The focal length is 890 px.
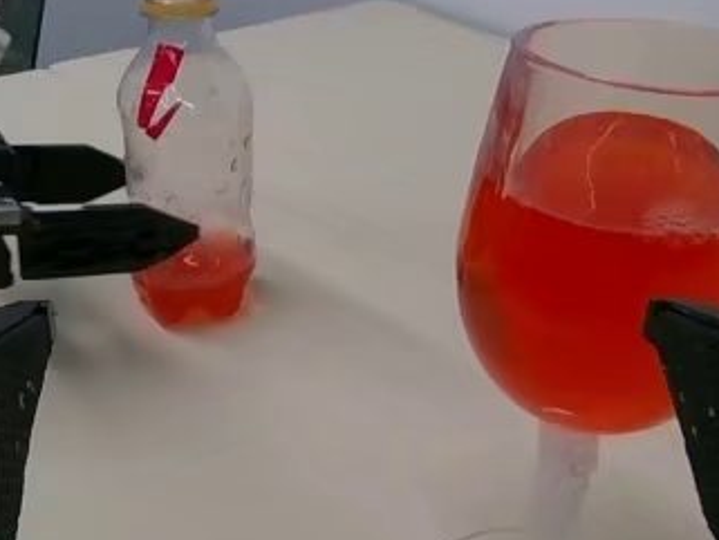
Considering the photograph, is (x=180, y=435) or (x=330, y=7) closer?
(x=180, y=435)

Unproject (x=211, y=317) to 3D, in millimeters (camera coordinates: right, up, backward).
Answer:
(-68, -22, -399)

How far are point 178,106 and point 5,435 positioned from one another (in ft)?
0.914

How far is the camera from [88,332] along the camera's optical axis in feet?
1.260

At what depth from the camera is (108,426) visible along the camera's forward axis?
330mm

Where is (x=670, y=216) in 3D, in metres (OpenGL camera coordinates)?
(0.062, 0.011, -0.184)

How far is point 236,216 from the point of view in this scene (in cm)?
38.7

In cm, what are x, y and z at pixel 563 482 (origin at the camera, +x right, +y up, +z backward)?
(6.0, -6.3, -27.1)

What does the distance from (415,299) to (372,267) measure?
0.034m

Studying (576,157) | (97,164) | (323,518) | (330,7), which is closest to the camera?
(576,157)

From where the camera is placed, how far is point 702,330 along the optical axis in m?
0.095

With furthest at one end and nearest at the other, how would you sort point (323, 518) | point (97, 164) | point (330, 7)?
point (330, 7), point (97, 164), point (323, 518)

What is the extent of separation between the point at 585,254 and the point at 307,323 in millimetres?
230

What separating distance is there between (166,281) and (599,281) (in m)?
0.234

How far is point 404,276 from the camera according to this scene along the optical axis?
0.448 m

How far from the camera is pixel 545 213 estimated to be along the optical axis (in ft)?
0.628

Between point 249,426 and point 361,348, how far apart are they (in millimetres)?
73

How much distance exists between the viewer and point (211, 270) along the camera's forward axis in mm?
386

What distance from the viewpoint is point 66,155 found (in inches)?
16.04

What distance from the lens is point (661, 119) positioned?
181mm

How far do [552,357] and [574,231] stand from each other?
0.098ft
